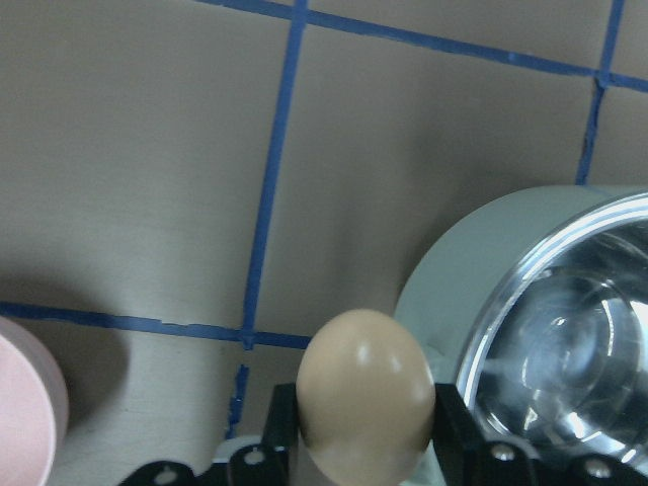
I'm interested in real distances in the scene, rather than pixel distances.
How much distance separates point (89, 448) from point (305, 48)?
13.05 inches

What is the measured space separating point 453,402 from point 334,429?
3.8cm

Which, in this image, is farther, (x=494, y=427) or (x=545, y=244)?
(x=494, y=427)

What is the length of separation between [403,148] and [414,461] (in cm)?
26.0

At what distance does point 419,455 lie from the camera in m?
0.136

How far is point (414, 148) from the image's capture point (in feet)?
1.167

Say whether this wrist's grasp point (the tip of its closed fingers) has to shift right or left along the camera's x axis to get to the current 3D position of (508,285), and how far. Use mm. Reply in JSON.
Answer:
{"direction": "right", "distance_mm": 77}

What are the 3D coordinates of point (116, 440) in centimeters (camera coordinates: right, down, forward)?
(-15.4, 14.4, 34.5)

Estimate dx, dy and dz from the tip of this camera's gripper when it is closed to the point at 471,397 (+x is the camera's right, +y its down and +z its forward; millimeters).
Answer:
(60, 19, 74)

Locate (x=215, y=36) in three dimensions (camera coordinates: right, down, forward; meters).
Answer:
(-0.079, -0.147, 0.333)

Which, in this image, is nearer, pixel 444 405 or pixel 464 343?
pixel 444 405

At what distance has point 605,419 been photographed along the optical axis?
33.8cm

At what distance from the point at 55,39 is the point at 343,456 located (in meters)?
0.335

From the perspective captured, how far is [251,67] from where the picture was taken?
33.7 cm

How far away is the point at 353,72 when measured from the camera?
0.346m

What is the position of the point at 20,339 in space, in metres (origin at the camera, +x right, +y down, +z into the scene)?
(-0.184, 0.057, 0.282)

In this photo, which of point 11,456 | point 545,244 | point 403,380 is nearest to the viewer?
point 403,380

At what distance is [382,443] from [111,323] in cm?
27.0

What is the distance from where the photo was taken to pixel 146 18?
1.071ft

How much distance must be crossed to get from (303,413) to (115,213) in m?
0.252

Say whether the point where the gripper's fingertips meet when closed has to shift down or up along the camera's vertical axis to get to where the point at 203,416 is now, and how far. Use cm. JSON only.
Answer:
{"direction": "down", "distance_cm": 7.1}

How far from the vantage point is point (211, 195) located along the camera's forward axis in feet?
1.117

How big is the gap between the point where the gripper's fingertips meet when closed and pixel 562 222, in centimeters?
14.5

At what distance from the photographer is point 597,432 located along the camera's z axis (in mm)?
337

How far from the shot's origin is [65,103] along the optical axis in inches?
12.76

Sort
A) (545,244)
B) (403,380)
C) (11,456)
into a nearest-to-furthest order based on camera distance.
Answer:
(403,380) < (545,244) < (11,456)

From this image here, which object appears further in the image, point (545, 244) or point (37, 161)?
point (37, 161)
